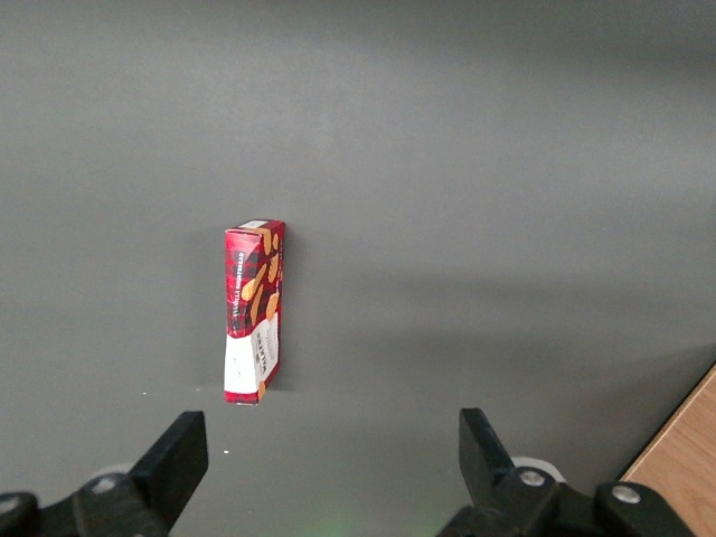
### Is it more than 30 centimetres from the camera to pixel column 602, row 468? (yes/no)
yes

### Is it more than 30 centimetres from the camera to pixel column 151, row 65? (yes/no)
yes

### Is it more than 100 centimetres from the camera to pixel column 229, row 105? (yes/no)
no

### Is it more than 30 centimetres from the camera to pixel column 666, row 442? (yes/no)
yes

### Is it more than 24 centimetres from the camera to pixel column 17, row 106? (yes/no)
yes

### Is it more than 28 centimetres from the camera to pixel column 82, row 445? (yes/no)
yes

